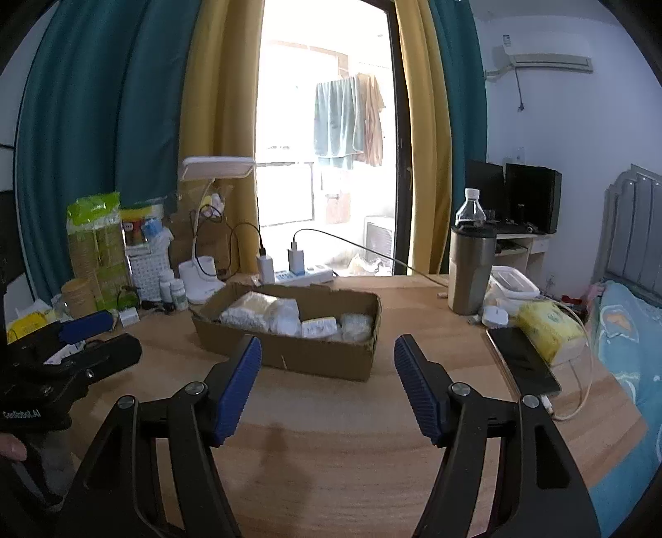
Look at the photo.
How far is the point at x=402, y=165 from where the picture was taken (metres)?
approx. 1.233 metres
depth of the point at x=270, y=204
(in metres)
approx. 2.125 metres
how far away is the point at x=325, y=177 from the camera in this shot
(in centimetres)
approx. 191.0 centimetres
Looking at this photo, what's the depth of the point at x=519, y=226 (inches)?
approx. 50.5 inches
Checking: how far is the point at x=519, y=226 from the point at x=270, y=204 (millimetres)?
approx. 1946 millimetres
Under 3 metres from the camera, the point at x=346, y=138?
yep
